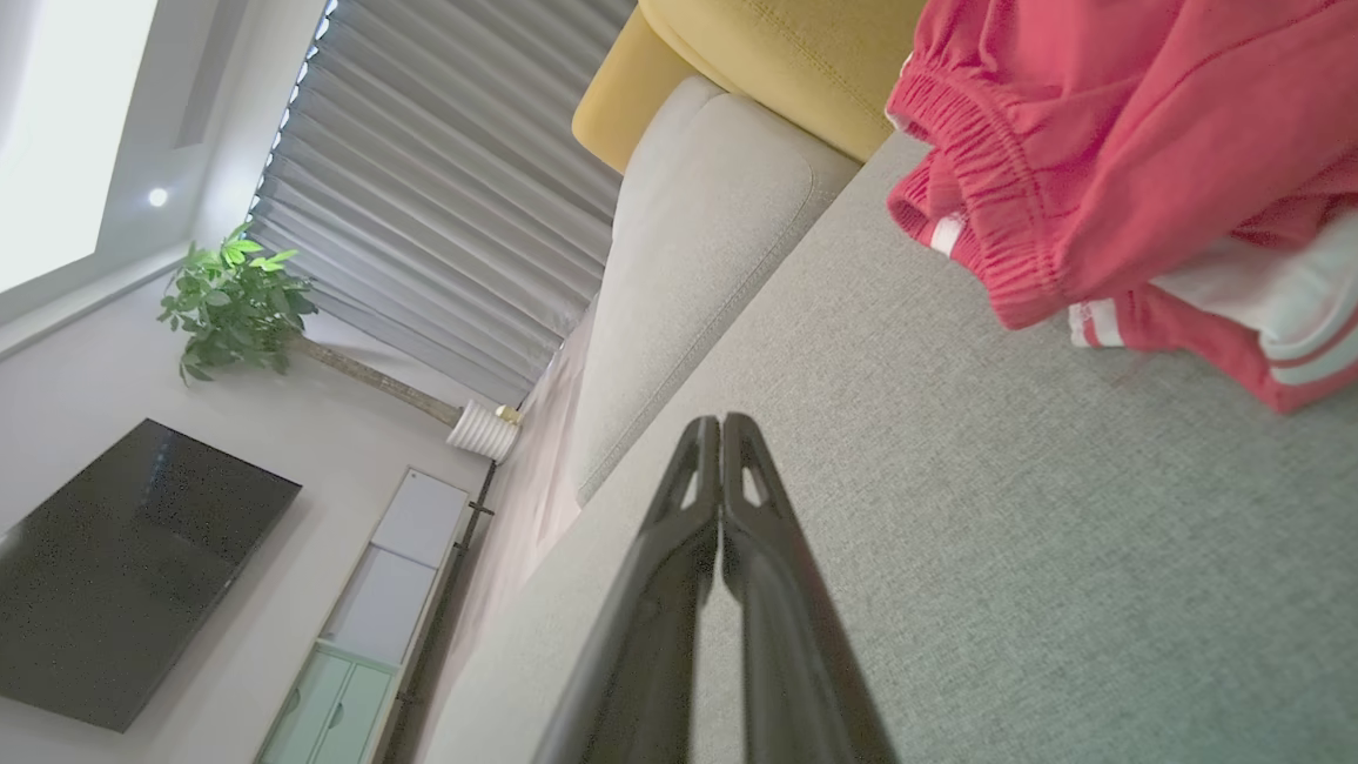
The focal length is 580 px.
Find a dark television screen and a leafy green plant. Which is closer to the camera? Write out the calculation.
Dark television screen: pixel (115, 577), depth: about 208.6 cm
Leafy green plant: pixel (232, 300), depth: about 301.1 cm
Depths: 208.6 < 301.1
Closer: dark television screen
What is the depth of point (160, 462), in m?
2.48
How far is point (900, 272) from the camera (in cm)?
28.8
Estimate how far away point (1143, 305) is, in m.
0.17
